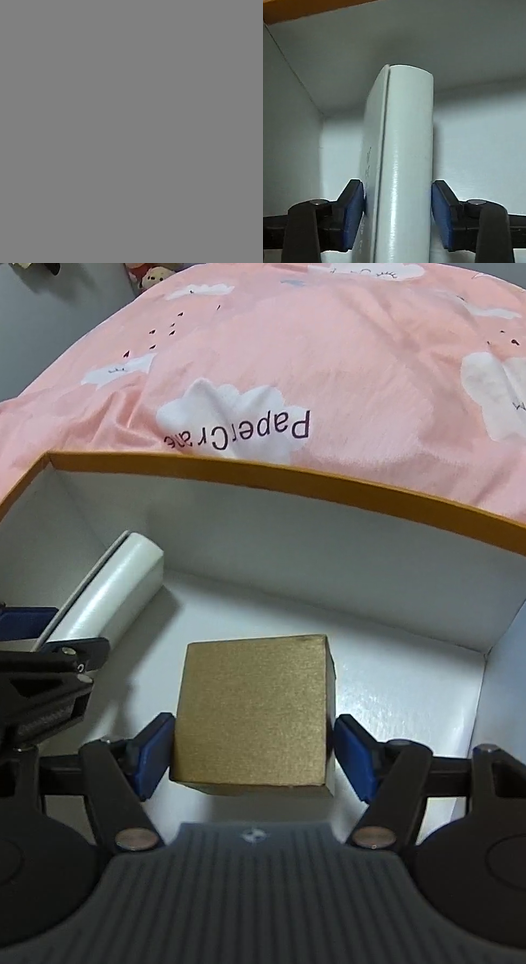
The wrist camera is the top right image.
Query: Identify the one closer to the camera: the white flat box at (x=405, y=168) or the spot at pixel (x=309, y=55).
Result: white flat box at (x=405, y=168)
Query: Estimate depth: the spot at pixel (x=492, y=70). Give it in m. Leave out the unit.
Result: 0.228
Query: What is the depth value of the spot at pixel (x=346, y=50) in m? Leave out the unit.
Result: 0.195
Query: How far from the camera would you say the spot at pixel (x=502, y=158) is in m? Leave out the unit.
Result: 0.220
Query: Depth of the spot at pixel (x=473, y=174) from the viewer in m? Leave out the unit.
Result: 0.219
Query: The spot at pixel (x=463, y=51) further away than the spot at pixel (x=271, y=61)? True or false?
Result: true
